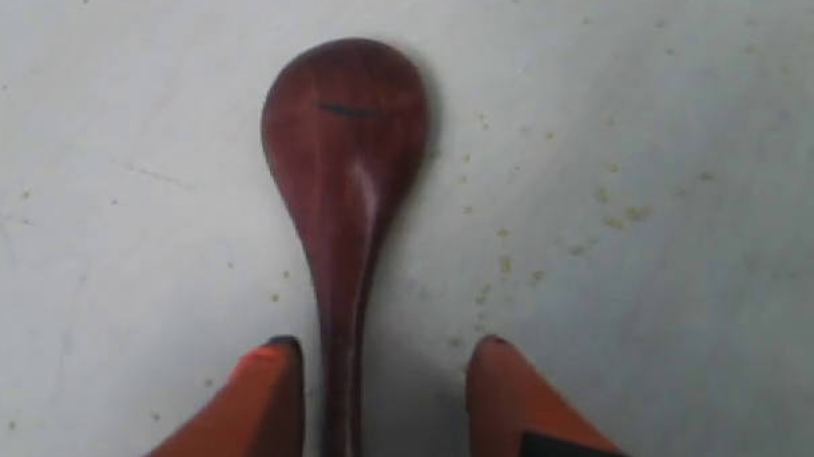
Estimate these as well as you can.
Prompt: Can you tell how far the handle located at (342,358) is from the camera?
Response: 12.7 centimeters

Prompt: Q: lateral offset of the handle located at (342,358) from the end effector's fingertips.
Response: 1.0 centimeters to the left

